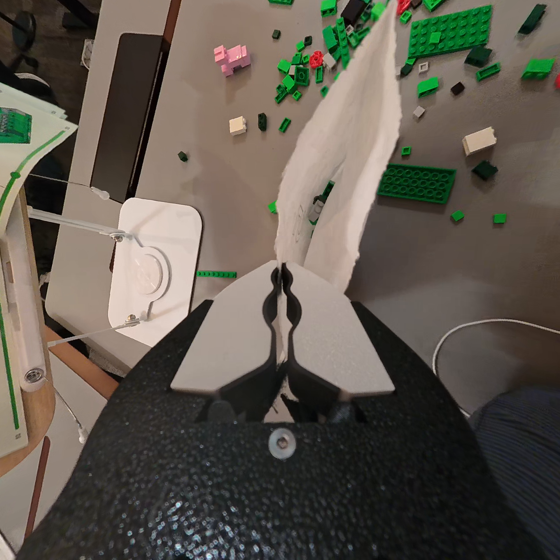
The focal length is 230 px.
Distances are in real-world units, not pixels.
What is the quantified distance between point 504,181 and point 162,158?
0.421 m

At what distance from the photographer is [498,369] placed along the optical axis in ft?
0.724

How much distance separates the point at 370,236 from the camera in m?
0.258

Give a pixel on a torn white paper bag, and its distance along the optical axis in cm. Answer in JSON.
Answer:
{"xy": [342, 157], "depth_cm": 12.0}

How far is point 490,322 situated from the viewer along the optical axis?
22.2 centimetres

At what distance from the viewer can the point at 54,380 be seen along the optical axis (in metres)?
0.398

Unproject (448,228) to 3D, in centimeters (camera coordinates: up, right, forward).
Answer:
(5.1, 16.6, 23.2)

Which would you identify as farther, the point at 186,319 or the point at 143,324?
the point at 143,324

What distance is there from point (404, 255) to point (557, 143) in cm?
14.7

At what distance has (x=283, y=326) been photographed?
171 millimetres

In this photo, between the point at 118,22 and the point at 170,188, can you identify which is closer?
the point at 170,188

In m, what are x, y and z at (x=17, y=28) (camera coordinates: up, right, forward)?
(1.733, -1.808, 1.617)

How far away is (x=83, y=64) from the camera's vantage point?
1441mm

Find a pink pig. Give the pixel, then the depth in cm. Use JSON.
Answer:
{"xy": [232, 59], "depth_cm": 29.2}

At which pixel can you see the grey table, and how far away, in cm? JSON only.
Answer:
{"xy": [454, 272], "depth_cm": 23.1}

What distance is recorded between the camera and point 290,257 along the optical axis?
5.16 inches

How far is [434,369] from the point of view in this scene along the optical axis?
23.8 centimetres

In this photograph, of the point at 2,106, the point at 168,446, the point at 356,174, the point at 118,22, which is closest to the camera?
the point at 168,446

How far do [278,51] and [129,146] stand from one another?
0.268 metres

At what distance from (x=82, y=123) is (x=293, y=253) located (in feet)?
1.747
